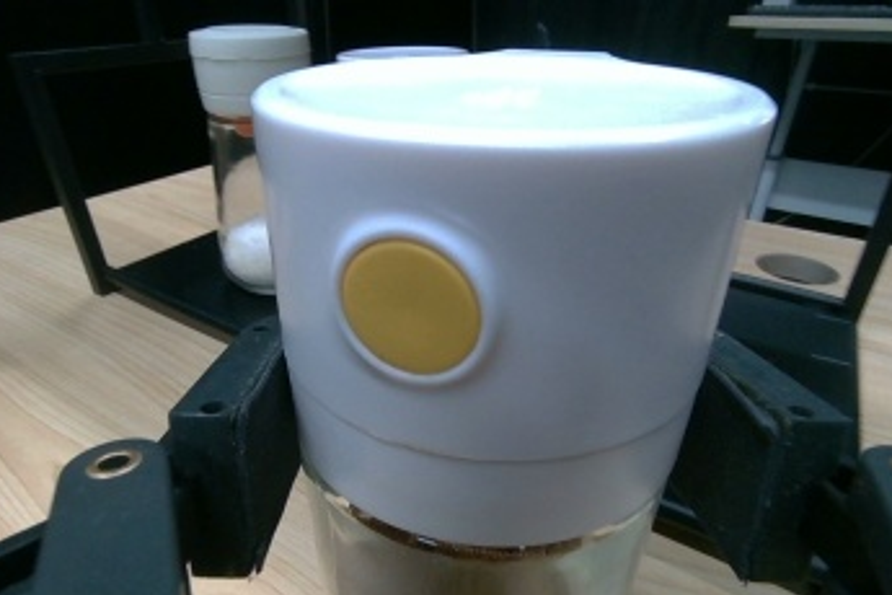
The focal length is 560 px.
(1) Test: the round yellow button at pixel 407,291 width greater than 1 inch?
Solution: Nope
